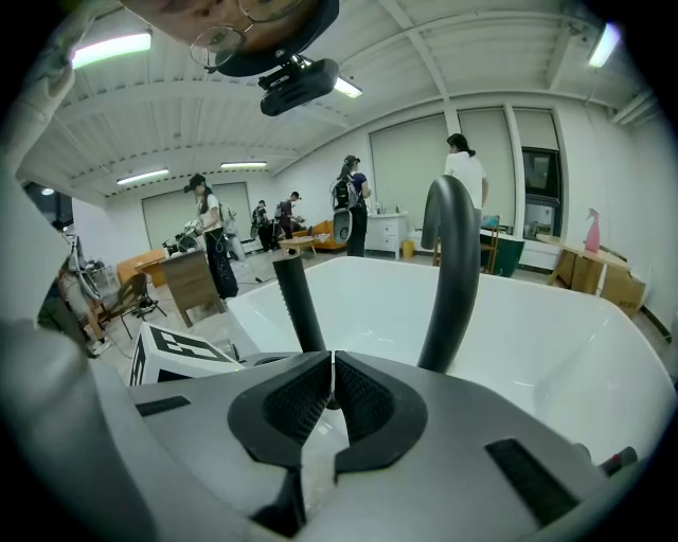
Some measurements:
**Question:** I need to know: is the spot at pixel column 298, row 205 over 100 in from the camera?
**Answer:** Yes

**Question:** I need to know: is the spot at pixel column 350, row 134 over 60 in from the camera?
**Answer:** Yes

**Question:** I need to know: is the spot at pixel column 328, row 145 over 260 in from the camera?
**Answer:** No

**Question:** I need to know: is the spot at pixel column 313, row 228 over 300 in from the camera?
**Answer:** No

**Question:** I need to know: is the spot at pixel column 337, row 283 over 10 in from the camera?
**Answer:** Yes

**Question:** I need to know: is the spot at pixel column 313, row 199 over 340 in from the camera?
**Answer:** No

